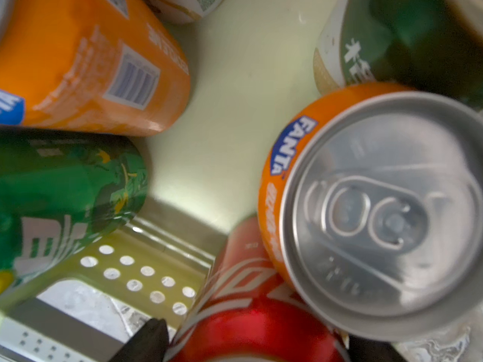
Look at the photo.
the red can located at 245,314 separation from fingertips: 2.4 cm
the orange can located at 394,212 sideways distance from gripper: right by 3.2 cm
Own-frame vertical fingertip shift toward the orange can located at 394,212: up
